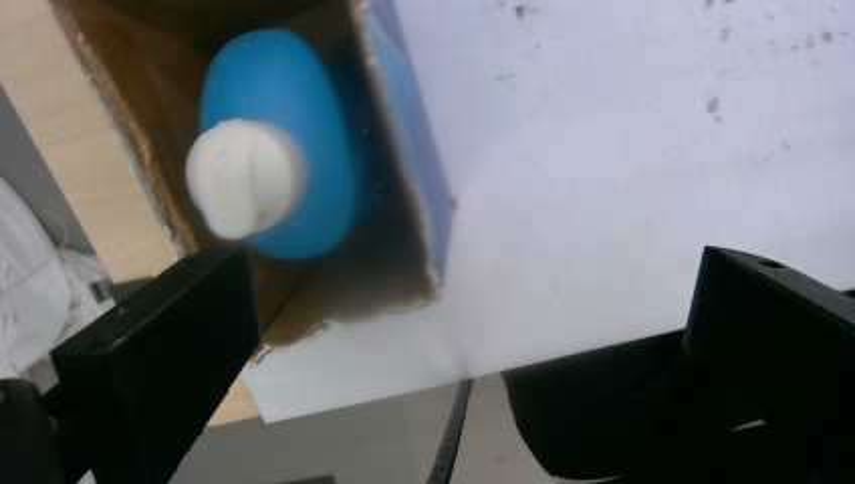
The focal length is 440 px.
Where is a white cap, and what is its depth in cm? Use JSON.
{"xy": [245, 178], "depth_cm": 12.0}
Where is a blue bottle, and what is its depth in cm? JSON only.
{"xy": [287, 142], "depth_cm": 13.3}
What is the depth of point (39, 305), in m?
1.054
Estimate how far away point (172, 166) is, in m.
0.172
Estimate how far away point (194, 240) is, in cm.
17.4
